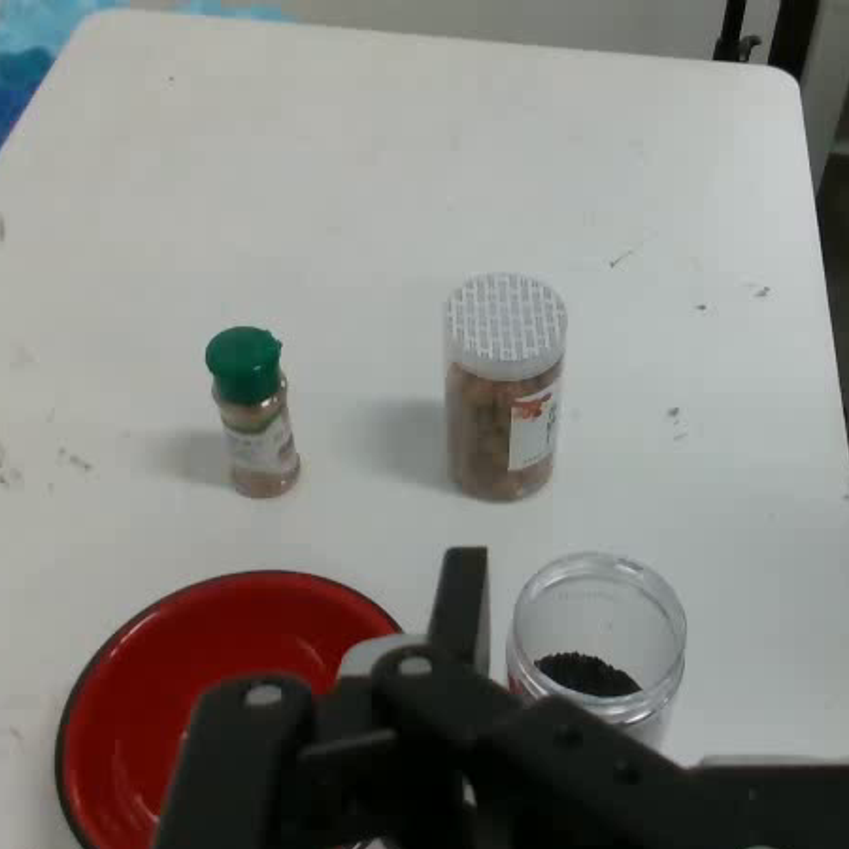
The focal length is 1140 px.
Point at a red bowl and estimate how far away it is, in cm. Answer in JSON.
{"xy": [174, 699], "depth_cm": 53.5}
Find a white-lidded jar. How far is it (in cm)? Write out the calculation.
Pixel: (506, 387)
Endpoints: (446, 386), (561, 386)
Size in pixels = 561 - 446 = 115 px
True size: about 6.2 cm
Distance from the camera = focal length * true size / size in pixels = 1140 * 6.2 / 115 = 61.5 cm
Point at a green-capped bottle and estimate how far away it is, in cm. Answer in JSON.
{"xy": [251, 410], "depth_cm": 58.9}
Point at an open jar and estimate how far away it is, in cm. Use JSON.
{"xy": [595, 657], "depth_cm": 40.6}
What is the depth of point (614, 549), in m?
0.63
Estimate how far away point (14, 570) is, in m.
0.60
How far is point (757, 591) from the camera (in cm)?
62.1
